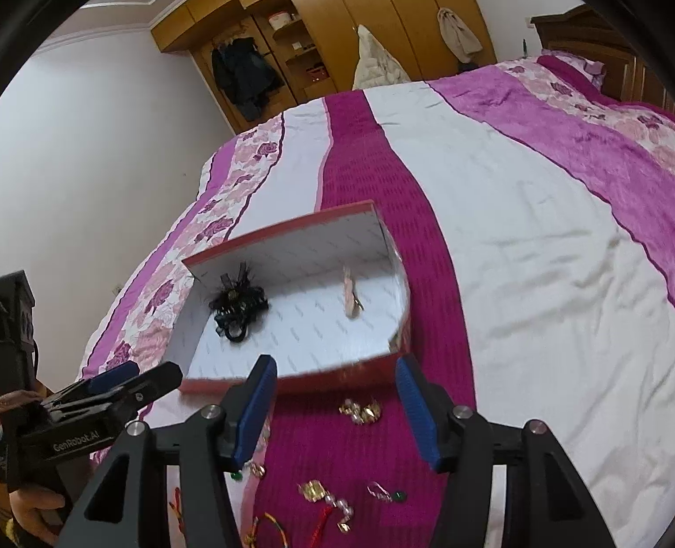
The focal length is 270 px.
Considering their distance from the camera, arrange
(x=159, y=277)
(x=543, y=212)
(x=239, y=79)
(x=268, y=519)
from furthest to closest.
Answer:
(x=239, y=79), (x=159, y=277), (x=543, y=212), (x=268, y=519)

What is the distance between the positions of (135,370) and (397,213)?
38.2 cm

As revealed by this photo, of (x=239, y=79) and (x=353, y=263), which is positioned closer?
(x=353, y=263)

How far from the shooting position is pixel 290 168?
0.765 metres

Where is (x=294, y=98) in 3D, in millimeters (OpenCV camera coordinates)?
(-467, -1972, 2532)

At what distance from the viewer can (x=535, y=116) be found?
0.542m

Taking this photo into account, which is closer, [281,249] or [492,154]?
[281,249]

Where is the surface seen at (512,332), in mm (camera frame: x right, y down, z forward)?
(150, 47, 191)

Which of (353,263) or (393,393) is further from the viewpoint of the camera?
(353,263)

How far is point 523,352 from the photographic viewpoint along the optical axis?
6.92 inches

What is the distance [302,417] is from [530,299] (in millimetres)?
234

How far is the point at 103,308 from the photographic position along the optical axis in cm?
120.7

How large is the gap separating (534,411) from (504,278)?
13.3cm

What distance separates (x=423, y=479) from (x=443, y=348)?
110 millimetres

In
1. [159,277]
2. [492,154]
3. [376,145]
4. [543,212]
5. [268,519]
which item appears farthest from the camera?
[376,145]

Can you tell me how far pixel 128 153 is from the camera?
1.463 meters

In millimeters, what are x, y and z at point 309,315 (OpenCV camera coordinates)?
(-31, 46, 298)

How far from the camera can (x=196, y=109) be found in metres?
2.229

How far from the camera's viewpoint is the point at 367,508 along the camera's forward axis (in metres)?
0.136

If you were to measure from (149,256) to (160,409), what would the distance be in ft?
2.169

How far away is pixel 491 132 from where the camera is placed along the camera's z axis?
50.5 centimetres

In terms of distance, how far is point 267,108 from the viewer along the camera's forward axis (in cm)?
262.5

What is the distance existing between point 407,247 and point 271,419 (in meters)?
0.244
